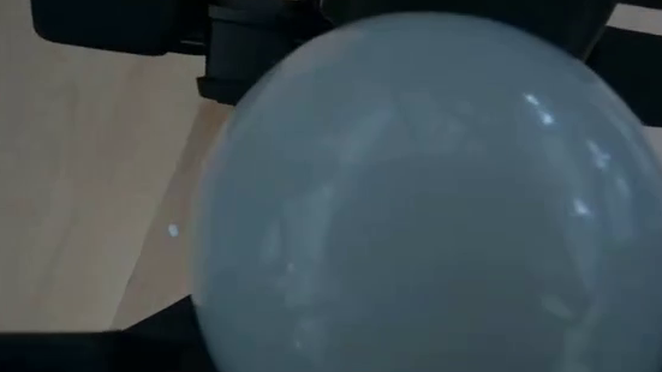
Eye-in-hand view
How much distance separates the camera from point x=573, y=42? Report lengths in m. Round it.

Maybe 0.06 meters.

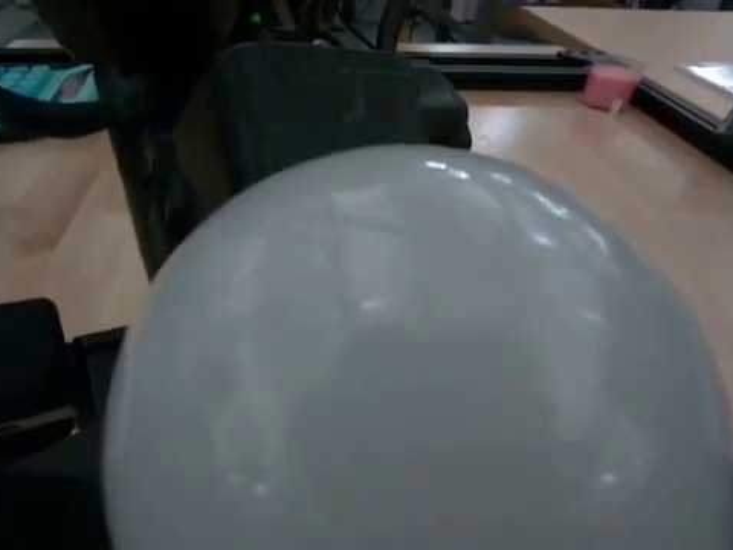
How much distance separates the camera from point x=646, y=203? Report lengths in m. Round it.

Maybe 0.38 meters.

